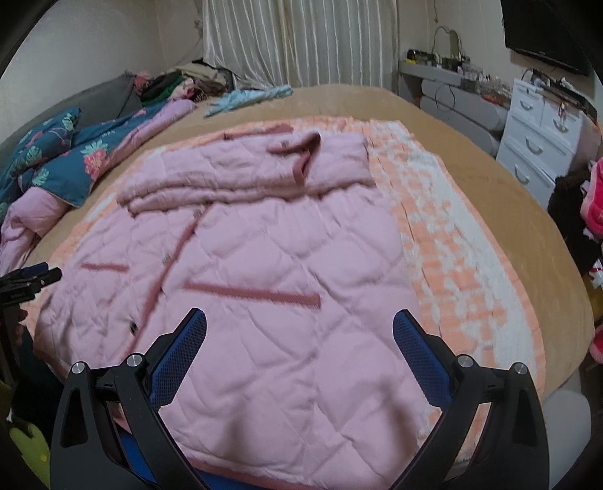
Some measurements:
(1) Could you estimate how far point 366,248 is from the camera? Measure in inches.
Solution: 9.2
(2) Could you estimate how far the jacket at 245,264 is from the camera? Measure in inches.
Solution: 9.4
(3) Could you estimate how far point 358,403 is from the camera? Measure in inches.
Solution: 5.3
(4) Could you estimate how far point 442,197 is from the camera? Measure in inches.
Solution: 13.3
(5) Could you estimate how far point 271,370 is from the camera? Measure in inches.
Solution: 6.3
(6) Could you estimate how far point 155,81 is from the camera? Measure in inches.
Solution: 58.4
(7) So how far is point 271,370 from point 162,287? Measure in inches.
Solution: 6.2
